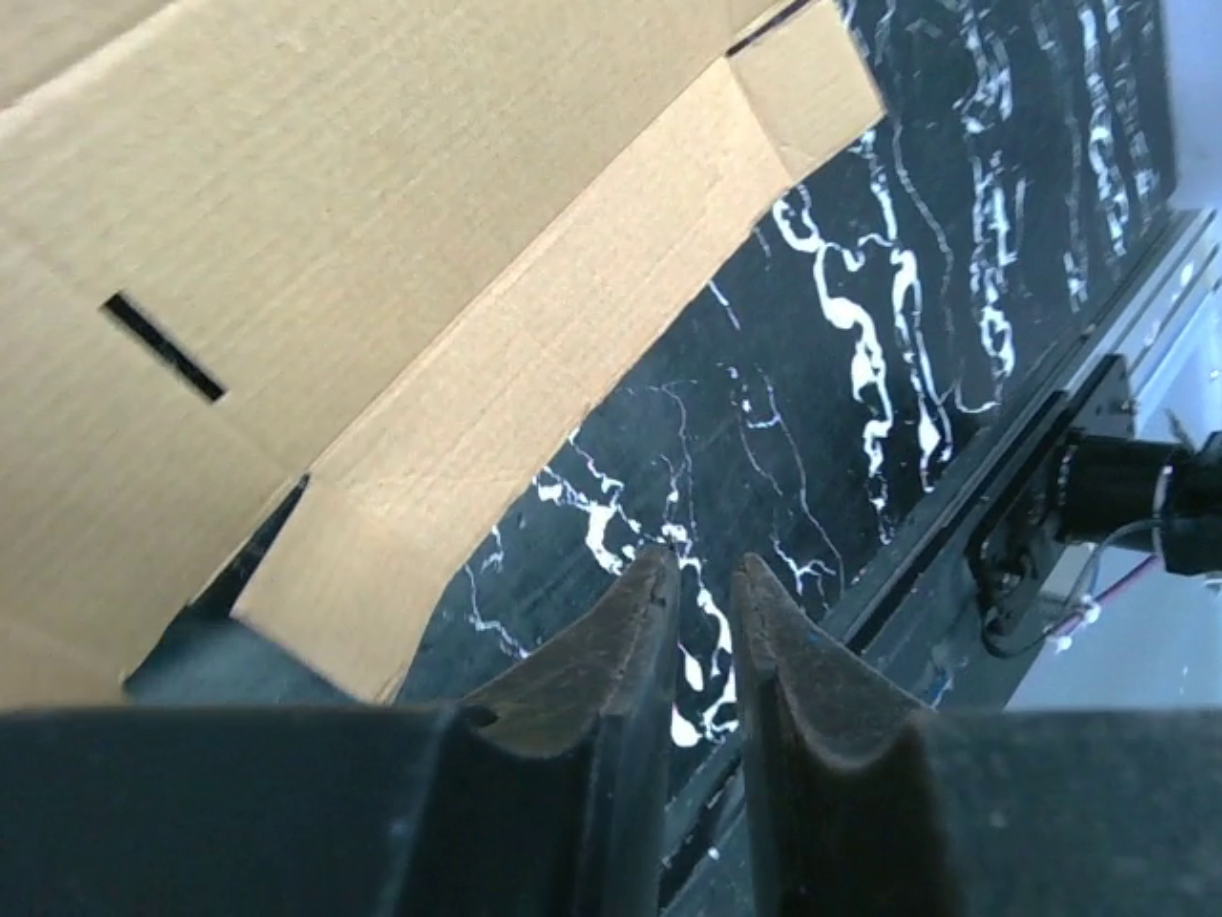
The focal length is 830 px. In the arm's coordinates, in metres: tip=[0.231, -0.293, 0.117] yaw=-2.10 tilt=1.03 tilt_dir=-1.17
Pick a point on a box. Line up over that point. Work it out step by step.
Box: pixel (327, 230)
Going straight down, the gripper lands at: (441, 502)
Offset right in the image ≈ -0.027 m
Offset up in the image ≈ 0.066 m
Image right, in the arm's axes = (cos(yaw), sin(yaw)) = (cos(-2.10), sin(-2.10)) = (-0.505, -0.863)
Image up, in the arm's axes = (-sin(yaw), cos(yaw)) = (0.863, -0.505)
Move = offset right × image right + offset up × image up = -0.027 × (-0.505, -0.863) + 0.066 × (0.863, -0.505) = (0.071, -0.010) m
Target = tip + move = (0.231, -0.293) + (0.071, -0.010) = (0.302, -0.303) m
Length of the move = √(0.071² + (-0.010)²) = 0.072 m
Lined up to begin with (within 0.02 m)? 0.072 ≥ 0.02, so no
